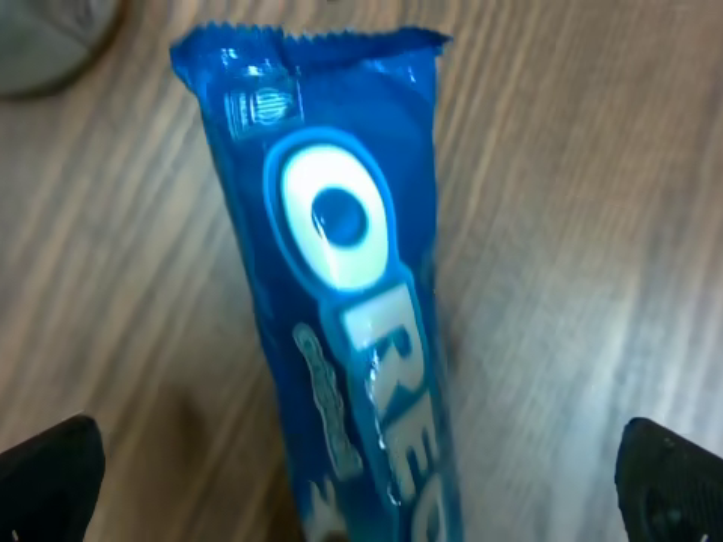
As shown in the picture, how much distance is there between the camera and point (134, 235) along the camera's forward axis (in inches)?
5.24

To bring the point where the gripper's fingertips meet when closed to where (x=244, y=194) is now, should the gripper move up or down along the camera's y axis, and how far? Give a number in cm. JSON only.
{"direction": "up", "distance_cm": 4.9}

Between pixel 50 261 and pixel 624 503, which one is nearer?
pixel 624 503

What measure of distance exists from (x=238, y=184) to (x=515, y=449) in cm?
10.5

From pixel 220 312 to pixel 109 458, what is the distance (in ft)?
0.170

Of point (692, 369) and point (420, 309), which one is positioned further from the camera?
point (692, 369)

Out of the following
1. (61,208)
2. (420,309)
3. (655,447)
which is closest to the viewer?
(655,447)

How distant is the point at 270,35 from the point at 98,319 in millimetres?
89

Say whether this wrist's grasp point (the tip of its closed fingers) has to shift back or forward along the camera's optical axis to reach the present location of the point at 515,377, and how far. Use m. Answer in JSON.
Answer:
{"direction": "forward", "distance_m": 0.044}

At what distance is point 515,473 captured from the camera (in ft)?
0.459

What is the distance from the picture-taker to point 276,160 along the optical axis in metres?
0.095

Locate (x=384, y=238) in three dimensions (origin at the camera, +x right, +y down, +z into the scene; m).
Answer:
(0.005, -0.006, 0.098)

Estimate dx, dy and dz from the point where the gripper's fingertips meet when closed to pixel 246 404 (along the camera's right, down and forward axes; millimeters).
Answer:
(-29, 3, 41)

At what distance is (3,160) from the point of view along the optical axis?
0.131m

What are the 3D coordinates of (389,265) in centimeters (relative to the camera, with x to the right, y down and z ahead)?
(0.6, -0.1, 9.9)

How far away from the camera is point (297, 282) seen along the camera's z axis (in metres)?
0.096

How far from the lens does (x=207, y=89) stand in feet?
0.320

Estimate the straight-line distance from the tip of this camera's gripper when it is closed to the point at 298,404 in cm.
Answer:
1.7

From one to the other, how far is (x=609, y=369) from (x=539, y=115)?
2.94 inches

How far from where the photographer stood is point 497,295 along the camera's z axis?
0.453ft

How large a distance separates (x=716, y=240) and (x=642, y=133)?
0.037 meters

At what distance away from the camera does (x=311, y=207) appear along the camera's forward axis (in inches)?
3.73

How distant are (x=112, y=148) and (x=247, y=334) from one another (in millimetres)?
63

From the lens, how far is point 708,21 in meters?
0.138

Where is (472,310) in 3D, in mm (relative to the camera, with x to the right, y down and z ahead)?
(31, 11, 138)

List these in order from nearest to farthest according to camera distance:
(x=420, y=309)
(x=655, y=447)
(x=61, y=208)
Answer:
(x=655, y=447) < (x=420, y=309) < (x=61, y=208)

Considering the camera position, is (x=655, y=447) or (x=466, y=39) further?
(x=466, y=39)
